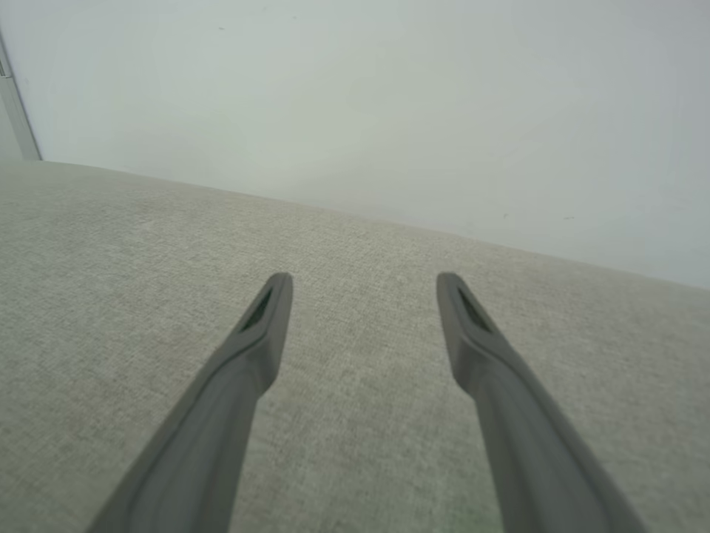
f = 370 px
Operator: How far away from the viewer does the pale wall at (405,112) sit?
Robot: 445 millimetres
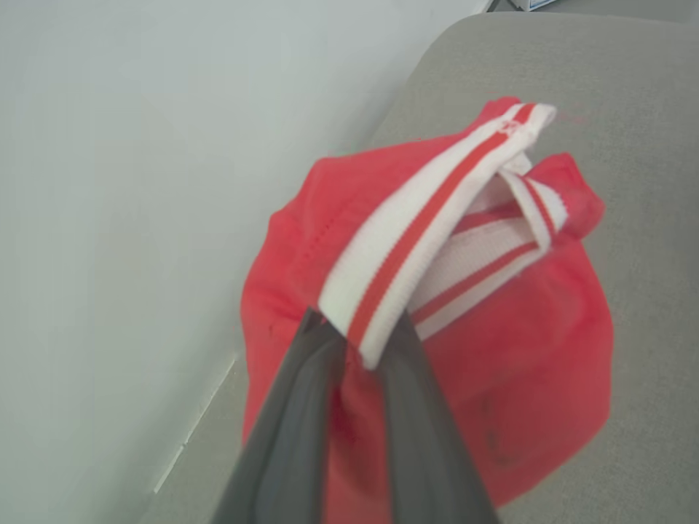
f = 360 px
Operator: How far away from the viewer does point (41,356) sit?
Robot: 418 millimetres
